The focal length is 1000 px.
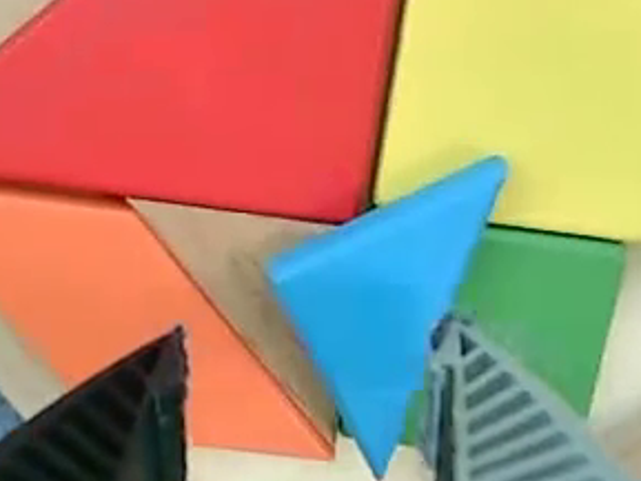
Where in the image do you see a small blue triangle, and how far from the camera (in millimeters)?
(391, 302), 134 millimeters

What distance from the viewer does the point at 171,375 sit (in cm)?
12.0

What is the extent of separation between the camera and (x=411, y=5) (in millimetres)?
132

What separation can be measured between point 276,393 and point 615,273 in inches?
2.01

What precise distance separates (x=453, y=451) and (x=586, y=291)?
0.160ft

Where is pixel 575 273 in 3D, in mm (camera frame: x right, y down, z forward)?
(36, 5, 144)

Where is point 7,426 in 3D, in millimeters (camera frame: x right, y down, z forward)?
(-51, 30, 161)

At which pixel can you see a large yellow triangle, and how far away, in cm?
(580, 56), 13.5 cm

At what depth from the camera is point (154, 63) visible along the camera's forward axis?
133 millimetres

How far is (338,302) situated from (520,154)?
32 mm

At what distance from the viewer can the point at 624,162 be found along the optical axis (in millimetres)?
140

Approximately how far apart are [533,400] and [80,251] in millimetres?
66

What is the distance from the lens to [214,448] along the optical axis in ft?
0.520

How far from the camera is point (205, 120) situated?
13.6cm

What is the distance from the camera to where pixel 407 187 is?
5.49 inches

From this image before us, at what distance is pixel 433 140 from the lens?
13.8 cm

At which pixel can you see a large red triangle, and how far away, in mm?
(200,38), 132 mm
